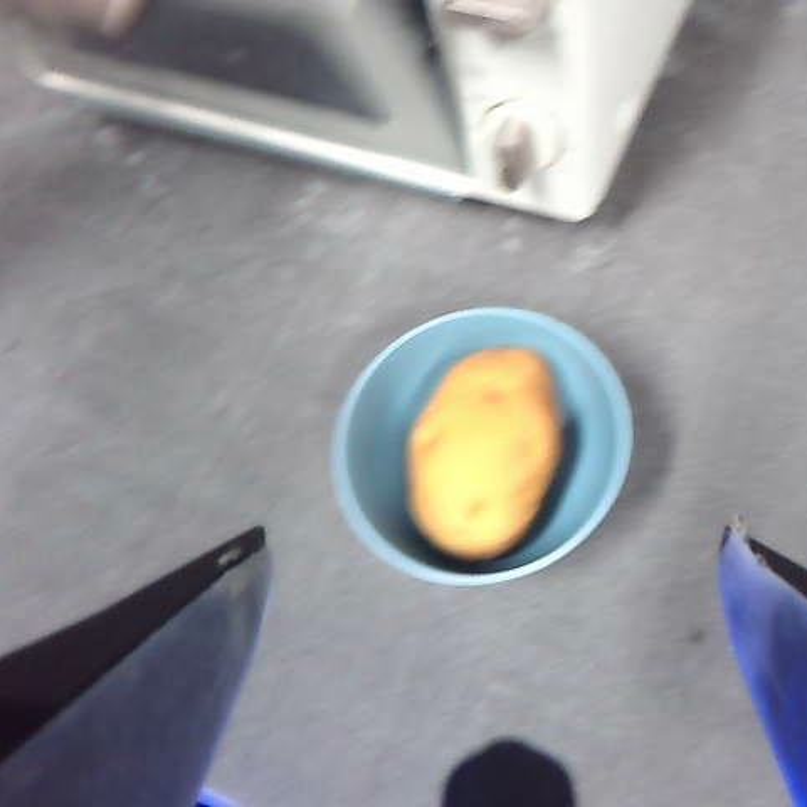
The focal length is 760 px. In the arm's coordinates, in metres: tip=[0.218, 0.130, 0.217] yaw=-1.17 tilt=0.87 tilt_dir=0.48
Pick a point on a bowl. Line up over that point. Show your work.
Bowl: at (601, 406)
Going straight down, the gripper lands at: (535, 702)
Error right in the picture ≈ 0.032 m
Error up in the picture ≈ 0.115 m
Picture right, in the arm's axes = (cos(yaw), sin(yaw)) = (cos(-1.17), sin(-1.17)) = (0.390, -0.921)
Picture up, in the arm's axes = (-sin(yaw), cos(yaw)) = (0.921, 0.390)
Move = error right × picture right + error up × picture up = 0.032 × (0.390, -0.921) + 0.115 × (0.921, 0.390) = (0.118, 0.015) m
New position = tip + move = (0.218, 0.130) + (0.118, 0.015) = (0.336, 0.145) m
Distance to move = √(0.118² + 0.015²) = 0.119 m
Lined up to begin with (within 0.02 m)? 0.119 ≥ 0.02, so no
